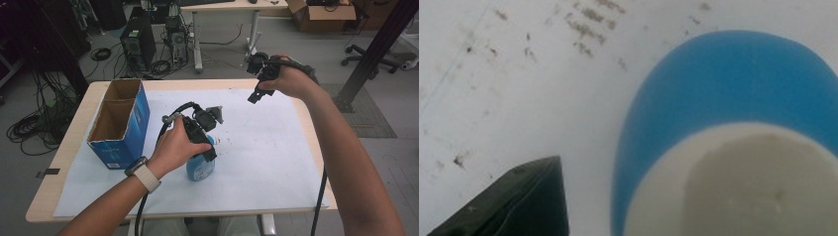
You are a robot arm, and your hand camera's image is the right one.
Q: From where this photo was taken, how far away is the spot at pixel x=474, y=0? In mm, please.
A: 260 mm
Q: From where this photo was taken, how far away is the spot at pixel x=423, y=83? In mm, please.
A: 270 mm
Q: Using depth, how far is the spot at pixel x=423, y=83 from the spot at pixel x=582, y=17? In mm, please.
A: 119 mm
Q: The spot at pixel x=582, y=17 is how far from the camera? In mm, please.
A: 244 mm
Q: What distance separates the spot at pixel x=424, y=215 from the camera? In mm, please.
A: 273 mm
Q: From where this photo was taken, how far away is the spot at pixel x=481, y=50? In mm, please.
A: 260 mm
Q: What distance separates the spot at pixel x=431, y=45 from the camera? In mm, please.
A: 268 mm
